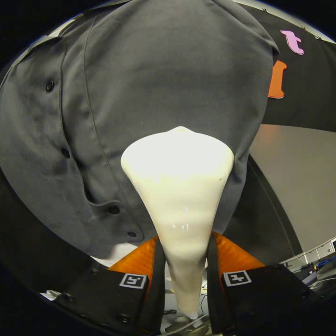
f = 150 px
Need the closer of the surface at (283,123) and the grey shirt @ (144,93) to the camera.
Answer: That's the grey shirt @ (144,93).
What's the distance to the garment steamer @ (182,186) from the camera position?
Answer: I'd estimate 12.0 centimetres.
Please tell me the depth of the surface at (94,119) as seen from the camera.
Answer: That's 14.0 centimetres.
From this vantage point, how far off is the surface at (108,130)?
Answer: About 14.6 centimetres.
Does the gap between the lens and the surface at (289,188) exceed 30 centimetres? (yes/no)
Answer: No
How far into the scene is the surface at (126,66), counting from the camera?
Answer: Depth: 11.1 centimetres.
